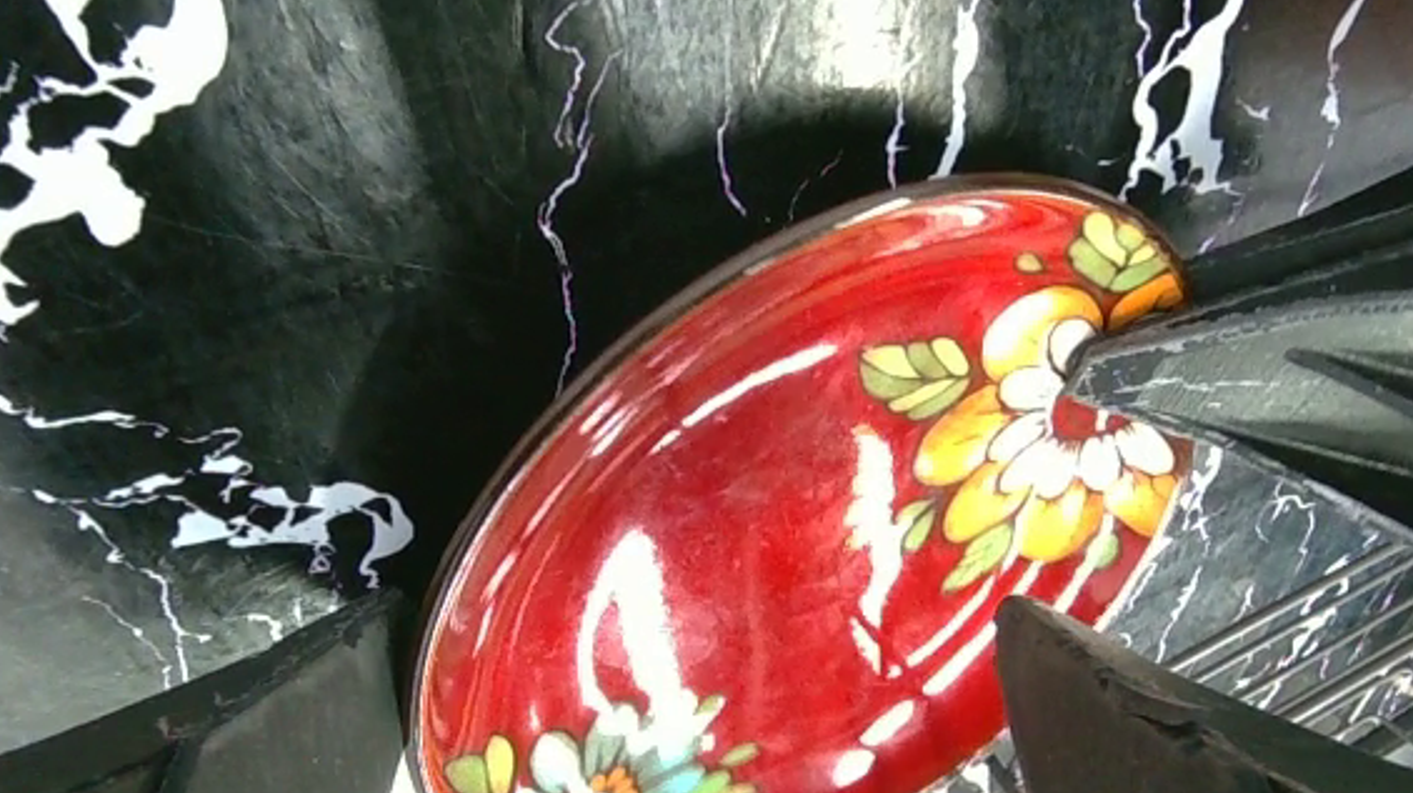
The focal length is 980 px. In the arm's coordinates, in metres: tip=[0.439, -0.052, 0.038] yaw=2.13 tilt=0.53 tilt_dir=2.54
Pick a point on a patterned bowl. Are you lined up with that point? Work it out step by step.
Patterned bowl: at (709, 639)
Spot straight below the gripper: (670, 550)
Error right in the picture ≈ 0.008 m
Error up in the picture ≈ -0.024 m
Picture right, in the arm's axes = (cos(yaw), sin(yaw)) = (cos(2.13), sin(2.13)) = (-0.531, 0.848)
Picture up, in the arm's axes = (-sin(yaw), cos(yaw)) = (-0.848, -0.531)
Move = error right × picture right + error up × picture up = 0.008 × (-0.531, 0.848) + (-0.024) × (-0.848, -0.531) = (0.016, 0.020) m
Goal = tip + move = (0.439, -0.052) + (0.016, 0.020) = (0.455, -0.032) m
Distance to move = √(0.016² + 0.020²) = 0.026 m
Lined up (within 0.02 m)? 0.026 ≥ 0.02, so no
